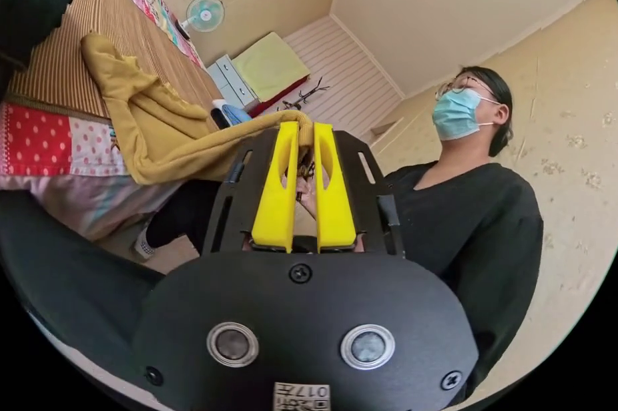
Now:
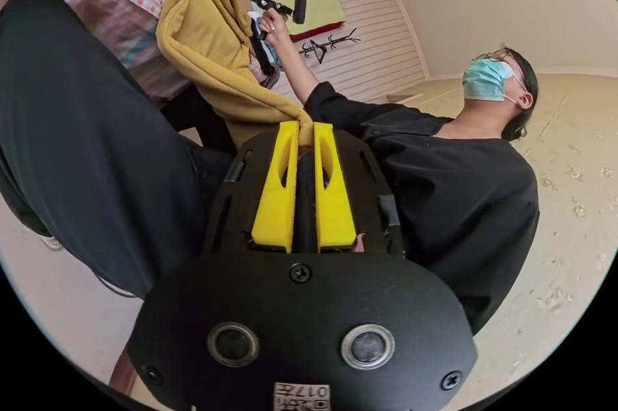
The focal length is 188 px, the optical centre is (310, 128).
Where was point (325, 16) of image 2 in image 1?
[290, 75]
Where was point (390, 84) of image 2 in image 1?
[370, 118]
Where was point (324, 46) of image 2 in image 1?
[297, 104]
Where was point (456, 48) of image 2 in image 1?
[420, 62]
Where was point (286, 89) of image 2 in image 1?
hidden
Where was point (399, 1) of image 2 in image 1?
[353, 37]
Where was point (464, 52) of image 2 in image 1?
[428, 63]
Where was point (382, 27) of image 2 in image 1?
[346, 67]
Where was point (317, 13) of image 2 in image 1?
[282, 74]
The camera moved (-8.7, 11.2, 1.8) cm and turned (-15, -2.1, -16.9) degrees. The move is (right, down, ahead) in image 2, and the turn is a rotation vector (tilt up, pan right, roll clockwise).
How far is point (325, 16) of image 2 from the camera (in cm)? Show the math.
In image 1: (290, 75)
Lens distortion: too large to triangulate
Estimated depth ~ 253.3 cm
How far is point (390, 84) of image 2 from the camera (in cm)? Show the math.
In image 1: (370, 118)
Lens distortion: too large to triangulate
Estimated depth ~ 312.5 cm
